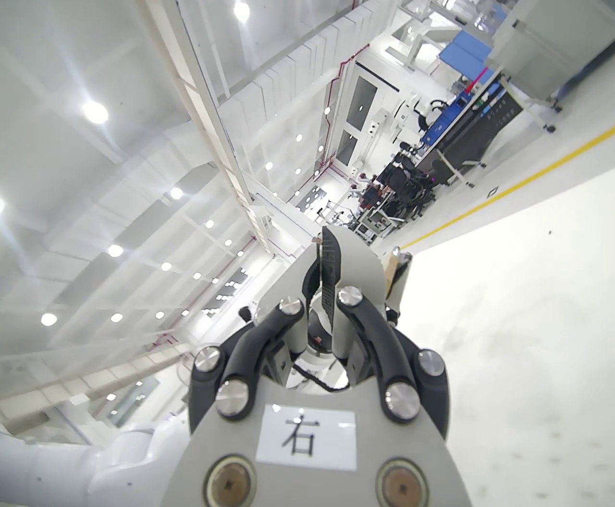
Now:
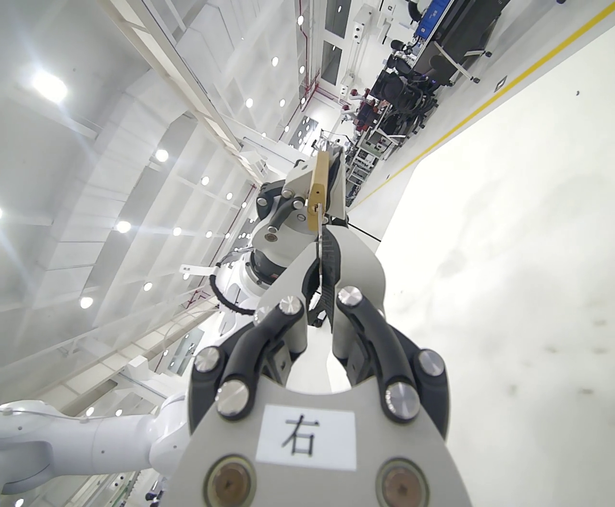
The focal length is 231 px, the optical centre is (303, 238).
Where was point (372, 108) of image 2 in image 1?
[377, 191]
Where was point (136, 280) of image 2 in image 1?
[108, 308]
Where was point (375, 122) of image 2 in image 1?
[378, 203]
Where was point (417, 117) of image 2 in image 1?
[416, 206]
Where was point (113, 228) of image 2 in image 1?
[104, 250]
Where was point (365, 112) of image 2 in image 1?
[371, 193]
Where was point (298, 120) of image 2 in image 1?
[309, 187]
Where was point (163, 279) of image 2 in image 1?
[135, 313]
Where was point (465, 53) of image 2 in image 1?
[463, 161]
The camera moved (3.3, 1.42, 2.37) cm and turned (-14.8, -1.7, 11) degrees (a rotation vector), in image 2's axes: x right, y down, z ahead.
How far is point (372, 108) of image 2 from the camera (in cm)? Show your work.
In image 1: (377, 191)
Lens distortion: small
Without the rotation = (377, 191) rotated by (14.8, 1.7, -11) degrees = (375, 107)
Shift in x = 375 - 372 = 3 px, too small to triangulate
Estimated depth ~ 409.3 cm
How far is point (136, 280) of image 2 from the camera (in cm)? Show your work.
In image 1: (108, 308)
Lens distortion: too large to triangulate
Estimated depth ~ 412.5 cm
